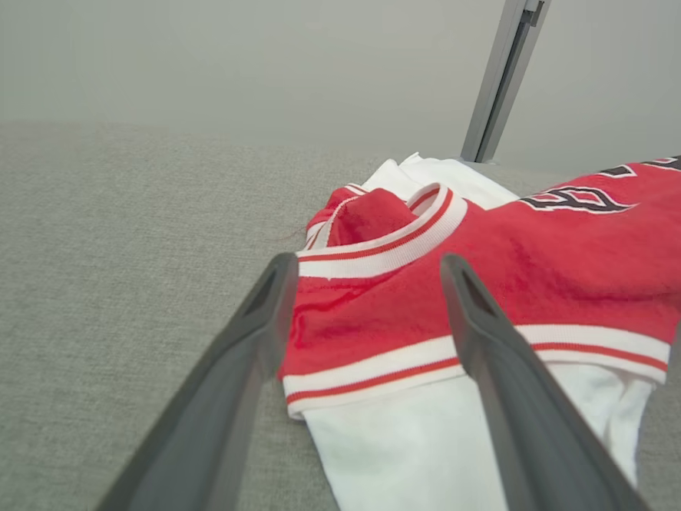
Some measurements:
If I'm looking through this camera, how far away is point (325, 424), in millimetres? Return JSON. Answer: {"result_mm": 154}
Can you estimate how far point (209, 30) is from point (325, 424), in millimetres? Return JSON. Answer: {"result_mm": 644}
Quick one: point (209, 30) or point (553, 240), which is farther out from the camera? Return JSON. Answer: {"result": "point (209, 30)"}
